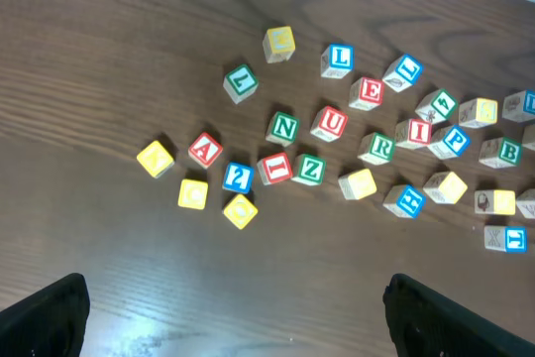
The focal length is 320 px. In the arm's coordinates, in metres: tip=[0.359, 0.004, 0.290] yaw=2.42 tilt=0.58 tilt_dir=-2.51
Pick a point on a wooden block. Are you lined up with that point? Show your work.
Wooden block: pixel (156, 159)
Where the gripper would land: (198, 232)
Gap right in the image ≈ -0.050 m
Gap up in the image ≈ 0.083 m
Image right, in the arm's axes = (cos(yaw), sin(yaw)) = (cos(2.42), sin(2.42)) = (-0.751, 0.661)
Image up, in the arm's axes = (-sin(yaw), cos(yaw)) = (-0.661, -0.751)
Move = gap right × image right + gap up × image up = -0.050 × (-0.751, 0.661) + 0.083 × (-0.661, -0.751) = (-0.017, -0.095) m
Target = tip + move = (0.359, 0.004) + (-0.017, -0.095) = (0.342, -0.091) m
Distance to move = √((-0.017)² + (-0.095)²) = 0.097 m
Lined up (within 0.02 m)? 0.097 ≥ 0.02, so no
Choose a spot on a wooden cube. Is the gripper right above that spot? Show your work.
Wooden cube: pixel (446, 187)
Where the gripper would land: (198, 232)
Gap right in the image ≈ 0.305 m
Gap up in the image ≈ 0.056 m
Image right, in the arm's axes = (cos(yaw), sin(yaw)) = (cos(2.42), sin(2.42)) = (-0.751, 0.661)
Image up, in the arm's axes = (-sin(yaw), cos(yaw)) = (-0.661, -0.751)
Move = gap right × image right + gap up × image up = 0.305 × (-0.751, 0.661) + 0.056 × (-0.661, -0.751) = (-0.266, 0.160) m
Target = tip + move = (0.359, 0.004) + (-0.266, 0.160) = (0.093, 0.164) m
Distance to move = √((-0.266)² + 0.160²) = 0.310 m
Lined up (within 0.02 m)? 0.310 ≥ 0.02, so no
